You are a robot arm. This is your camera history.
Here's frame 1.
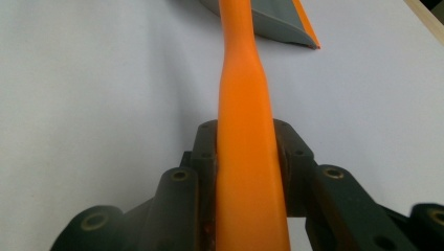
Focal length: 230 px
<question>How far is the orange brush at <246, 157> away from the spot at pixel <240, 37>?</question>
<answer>Roughly 4.5 cm</answer>
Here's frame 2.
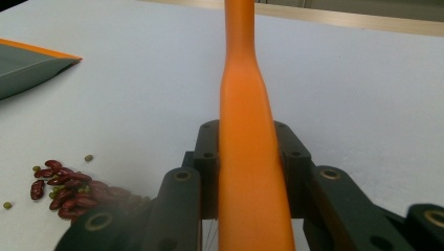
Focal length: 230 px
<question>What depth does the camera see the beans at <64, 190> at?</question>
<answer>Roughly 16.0 cm</answer>
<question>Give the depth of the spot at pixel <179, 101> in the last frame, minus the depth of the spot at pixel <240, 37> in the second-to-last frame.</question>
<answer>13.9 cm</answer>
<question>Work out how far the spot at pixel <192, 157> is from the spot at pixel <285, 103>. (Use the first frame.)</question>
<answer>Roughly 12.5 cm</answer>
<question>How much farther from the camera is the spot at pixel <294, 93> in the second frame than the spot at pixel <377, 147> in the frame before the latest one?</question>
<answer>5.0 cm</answer>
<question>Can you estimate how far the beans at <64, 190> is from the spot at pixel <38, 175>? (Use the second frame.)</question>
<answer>Roughly 3.3 cm</answer>
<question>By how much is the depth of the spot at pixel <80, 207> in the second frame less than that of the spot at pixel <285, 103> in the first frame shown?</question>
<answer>2.8 cm</answer>
